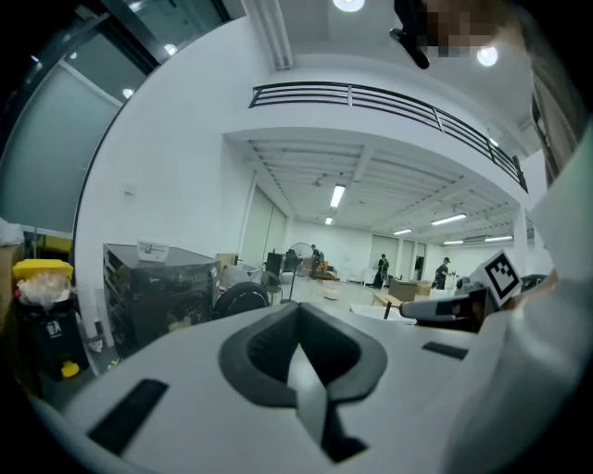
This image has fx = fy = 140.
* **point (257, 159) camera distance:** 242 centimeters
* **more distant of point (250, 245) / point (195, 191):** point (250, 245)
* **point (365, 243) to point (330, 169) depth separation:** 350 centimeters
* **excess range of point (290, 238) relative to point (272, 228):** 169 centimeters
